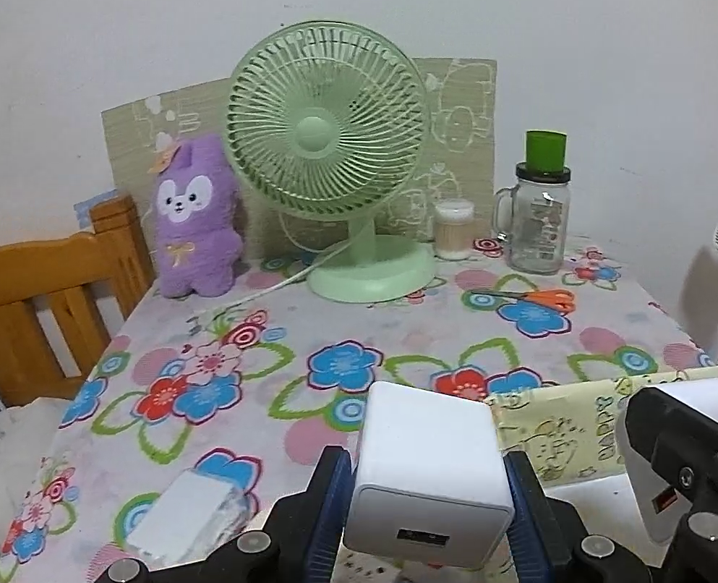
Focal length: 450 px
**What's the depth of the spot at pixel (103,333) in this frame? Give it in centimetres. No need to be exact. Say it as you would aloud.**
Seventy-three centimetres

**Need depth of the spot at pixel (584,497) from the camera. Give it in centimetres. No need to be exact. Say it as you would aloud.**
Twenty-five centimetres

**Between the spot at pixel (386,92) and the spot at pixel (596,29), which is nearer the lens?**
The spot at pixel (386,92)

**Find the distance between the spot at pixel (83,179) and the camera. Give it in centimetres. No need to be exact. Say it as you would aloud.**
Sixty-two centimetres

